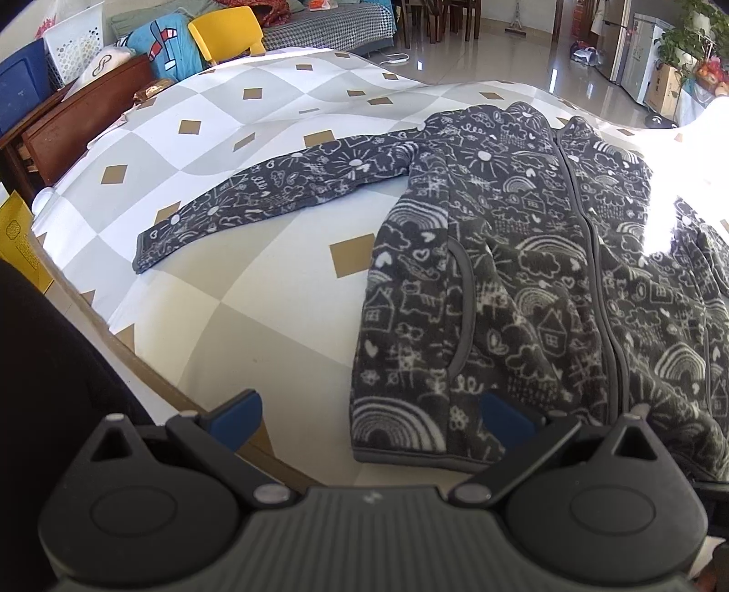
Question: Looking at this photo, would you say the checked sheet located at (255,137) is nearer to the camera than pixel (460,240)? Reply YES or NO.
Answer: NO

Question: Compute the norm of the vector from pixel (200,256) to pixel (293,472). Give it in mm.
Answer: 225 mm

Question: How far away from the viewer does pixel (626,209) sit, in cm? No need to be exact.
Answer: 31 cm

